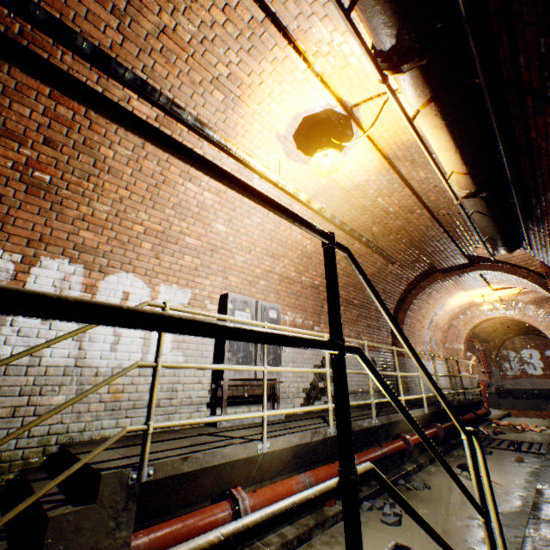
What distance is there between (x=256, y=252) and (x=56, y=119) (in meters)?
3.17

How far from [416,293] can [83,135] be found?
9532mm

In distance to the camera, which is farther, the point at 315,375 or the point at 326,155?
the point at 315,375

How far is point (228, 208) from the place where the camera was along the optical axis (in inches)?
175

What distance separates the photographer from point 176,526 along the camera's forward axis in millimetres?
2152

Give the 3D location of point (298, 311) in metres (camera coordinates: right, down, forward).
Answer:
(0.51, 0.79, 5.96)

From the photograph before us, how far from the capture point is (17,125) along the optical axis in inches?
110

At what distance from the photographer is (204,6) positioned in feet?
8.16

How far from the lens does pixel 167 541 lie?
2053 millimetres

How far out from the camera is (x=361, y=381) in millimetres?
7191

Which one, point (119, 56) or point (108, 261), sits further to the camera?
point (108, 261)

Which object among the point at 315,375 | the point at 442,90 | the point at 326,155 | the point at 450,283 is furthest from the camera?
the point at 450,283

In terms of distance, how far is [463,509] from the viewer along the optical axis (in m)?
3.59

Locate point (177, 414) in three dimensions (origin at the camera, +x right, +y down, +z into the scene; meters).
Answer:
(-1.31, 1.87, 3.68)

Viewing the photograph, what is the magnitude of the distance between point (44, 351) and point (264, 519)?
128 inches

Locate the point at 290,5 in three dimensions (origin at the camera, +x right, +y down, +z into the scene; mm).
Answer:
(139, -2491, 2543)

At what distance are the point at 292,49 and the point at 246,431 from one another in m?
4.31

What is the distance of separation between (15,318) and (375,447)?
524cm

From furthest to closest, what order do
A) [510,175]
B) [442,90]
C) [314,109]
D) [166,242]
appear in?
[166,242]
[314,109]
[510,175]
[442,90]

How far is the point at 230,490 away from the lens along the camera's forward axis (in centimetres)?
259

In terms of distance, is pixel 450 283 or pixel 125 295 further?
pixel 450 283

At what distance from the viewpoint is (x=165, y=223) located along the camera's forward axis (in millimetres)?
3945

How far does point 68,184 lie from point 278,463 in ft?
13.1
